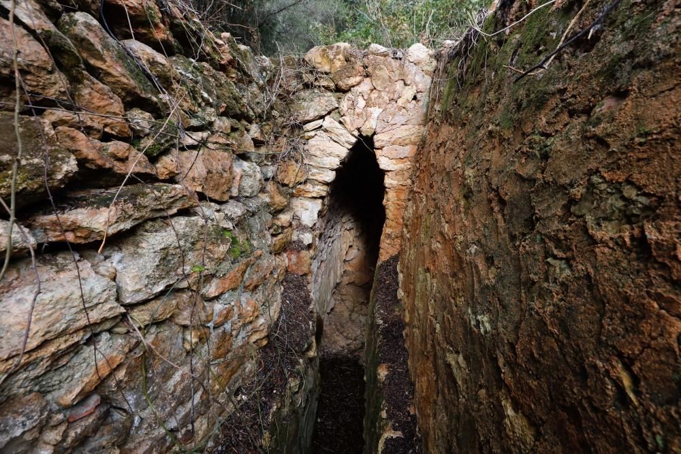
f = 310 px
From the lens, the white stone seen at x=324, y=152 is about 1.8 m away.
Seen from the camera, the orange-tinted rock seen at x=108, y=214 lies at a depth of 0.9 m.
